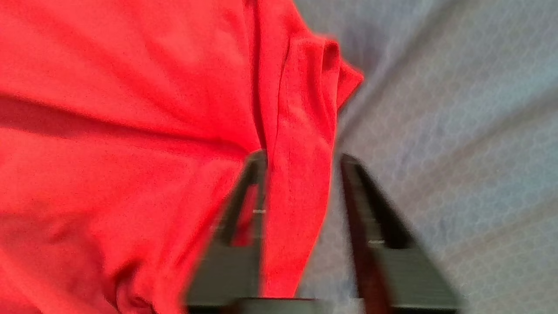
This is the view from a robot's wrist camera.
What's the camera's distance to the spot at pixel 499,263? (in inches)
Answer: 6.8
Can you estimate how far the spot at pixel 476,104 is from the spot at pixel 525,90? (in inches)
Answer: 1.1
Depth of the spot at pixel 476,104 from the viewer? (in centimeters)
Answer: 16.3
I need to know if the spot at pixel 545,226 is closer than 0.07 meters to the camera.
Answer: nope
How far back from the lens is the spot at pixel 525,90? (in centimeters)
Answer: 16.0
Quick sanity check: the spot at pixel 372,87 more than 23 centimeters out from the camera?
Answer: nope
